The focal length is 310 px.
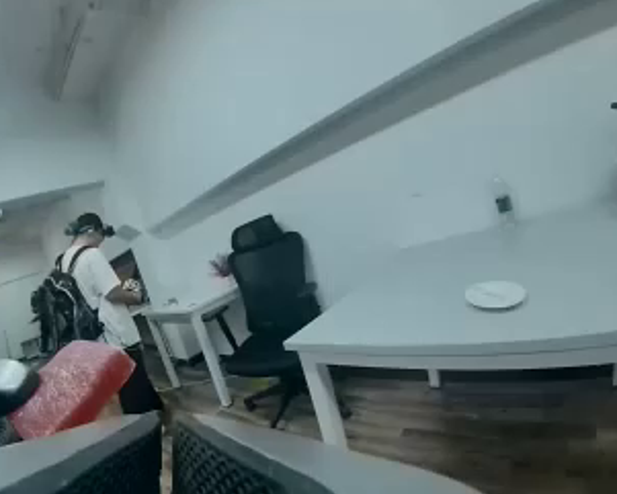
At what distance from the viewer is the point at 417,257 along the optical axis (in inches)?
54.37

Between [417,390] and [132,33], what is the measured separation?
319.8cm

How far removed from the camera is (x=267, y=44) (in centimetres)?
154.5

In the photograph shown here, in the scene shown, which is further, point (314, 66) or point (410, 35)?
point (314, 66)

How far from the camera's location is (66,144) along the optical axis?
7.426 ft

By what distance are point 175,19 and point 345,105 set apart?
4.585 feet

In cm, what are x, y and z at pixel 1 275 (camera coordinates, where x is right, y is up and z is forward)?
(-477.5, -41.7, 327.6)

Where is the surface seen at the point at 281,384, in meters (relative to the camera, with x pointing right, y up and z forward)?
(-0.126, -0.863, 1.909)

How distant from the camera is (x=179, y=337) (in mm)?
2742

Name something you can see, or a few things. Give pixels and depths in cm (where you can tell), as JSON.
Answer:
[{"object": "meat", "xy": [66, 388], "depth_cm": 10.7}, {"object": "plate", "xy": [495, 296]}]

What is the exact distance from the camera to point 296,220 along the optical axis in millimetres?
1957

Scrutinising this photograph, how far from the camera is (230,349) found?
2.373 metres

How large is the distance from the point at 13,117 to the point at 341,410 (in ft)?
11.478

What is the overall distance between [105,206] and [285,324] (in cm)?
226.2

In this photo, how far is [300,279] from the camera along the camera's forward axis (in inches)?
75.99

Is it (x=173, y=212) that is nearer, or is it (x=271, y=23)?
(x=271, y=23)

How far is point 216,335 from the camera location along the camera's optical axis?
2.399m
